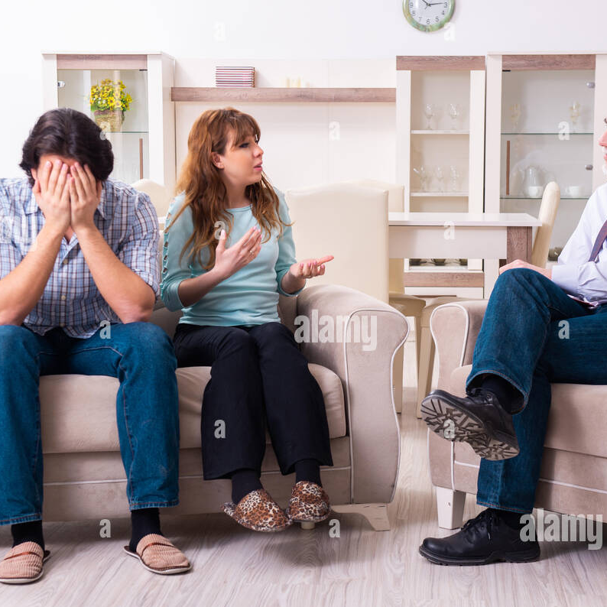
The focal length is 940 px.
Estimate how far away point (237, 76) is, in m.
5.66
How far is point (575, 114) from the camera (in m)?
5.43
